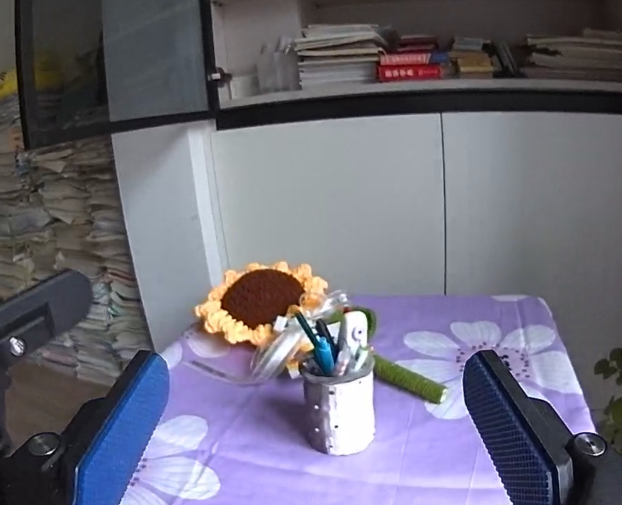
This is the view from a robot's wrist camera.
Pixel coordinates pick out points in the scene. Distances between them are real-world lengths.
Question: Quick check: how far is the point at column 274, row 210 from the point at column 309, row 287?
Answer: 33.7 centimetres

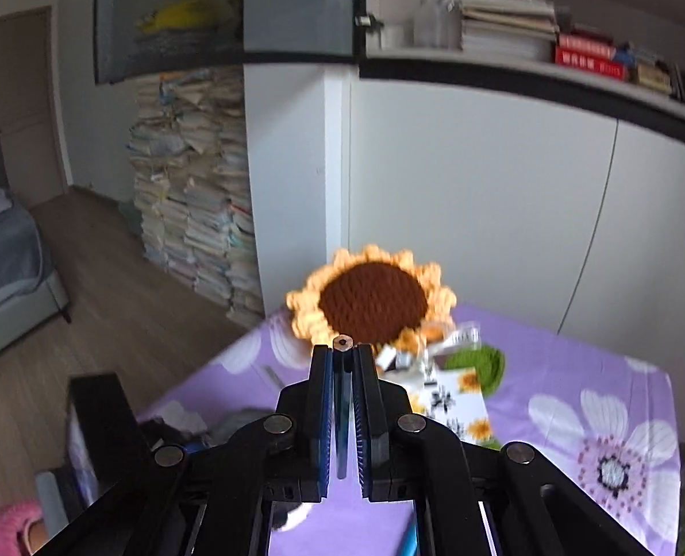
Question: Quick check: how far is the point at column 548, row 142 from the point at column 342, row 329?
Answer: 46.5 centimetres

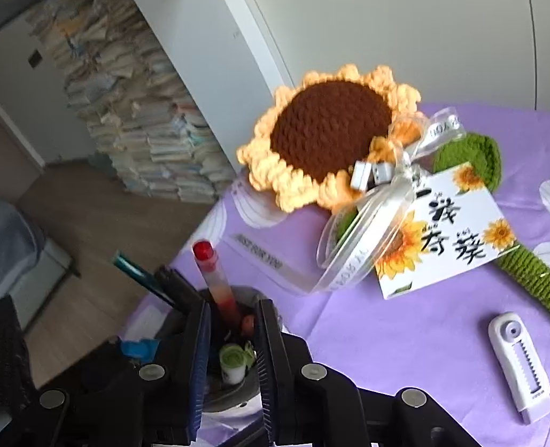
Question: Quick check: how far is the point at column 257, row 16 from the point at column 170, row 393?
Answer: 68.5 centimetres

